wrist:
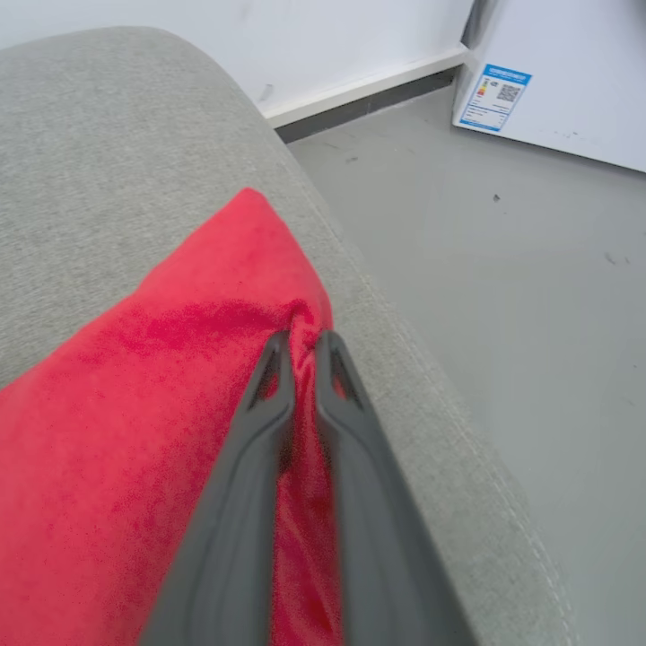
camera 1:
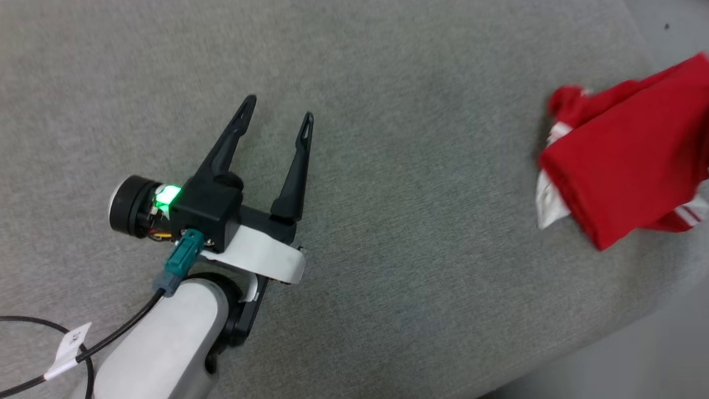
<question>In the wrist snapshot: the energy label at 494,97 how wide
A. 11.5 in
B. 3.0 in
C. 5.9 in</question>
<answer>B</answer>
